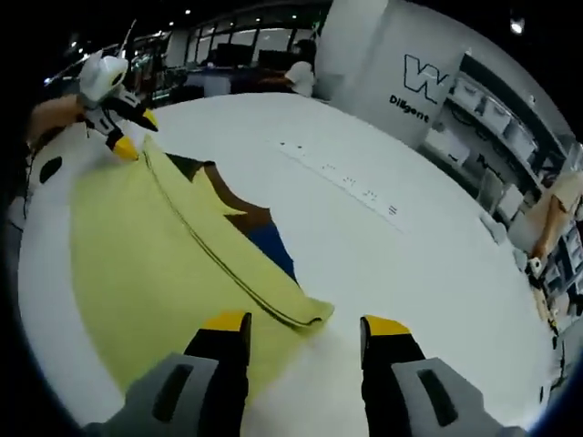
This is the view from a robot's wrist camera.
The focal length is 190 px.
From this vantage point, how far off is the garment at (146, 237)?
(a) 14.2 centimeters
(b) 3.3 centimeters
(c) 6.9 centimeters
a
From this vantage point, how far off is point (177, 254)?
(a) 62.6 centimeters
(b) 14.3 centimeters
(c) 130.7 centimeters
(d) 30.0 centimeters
b
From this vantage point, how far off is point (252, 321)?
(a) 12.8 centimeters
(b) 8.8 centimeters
a
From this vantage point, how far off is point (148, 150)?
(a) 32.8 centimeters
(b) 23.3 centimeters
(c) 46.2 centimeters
b
